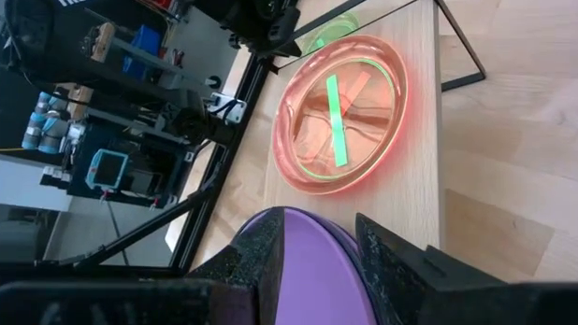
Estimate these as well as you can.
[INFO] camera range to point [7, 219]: 4014mm
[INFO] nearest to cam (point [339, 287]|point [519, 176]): point [339, 287]
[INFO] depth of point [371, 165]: 239mm
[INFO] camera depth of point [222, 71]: 2815mm
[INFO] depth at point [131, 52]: 2433mm
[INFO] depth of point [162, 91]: 588mm
